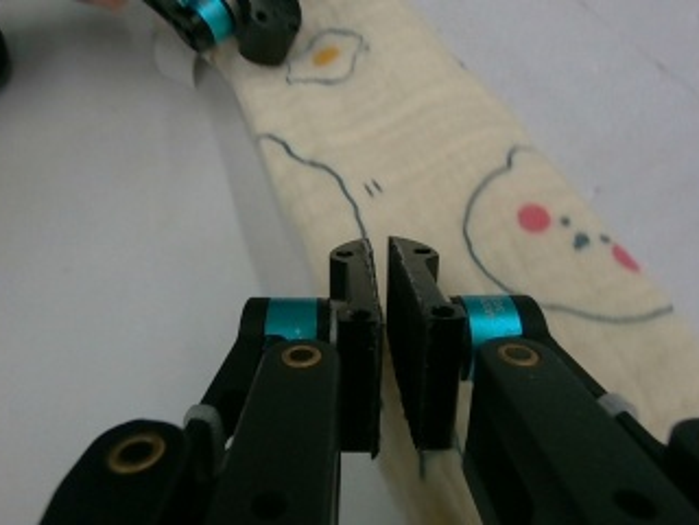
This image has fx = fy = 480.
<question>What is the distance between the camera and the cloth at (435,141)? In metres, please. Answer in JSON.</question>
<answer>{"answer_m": 0.144}</answer>
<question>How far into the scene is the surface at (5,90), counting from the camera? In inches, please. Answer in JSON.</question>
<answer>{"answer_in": 9.9}</answer>
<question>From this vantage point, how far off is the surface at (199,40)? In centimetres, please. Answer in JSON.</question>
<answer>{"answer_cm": 15.7}</answer>
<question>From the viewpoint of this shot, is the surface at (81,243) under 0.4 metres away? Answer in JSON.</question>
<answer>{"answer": true}</answer>
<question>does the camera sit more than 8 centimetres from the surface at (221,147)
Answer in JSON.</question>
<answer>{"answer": true}</answer>
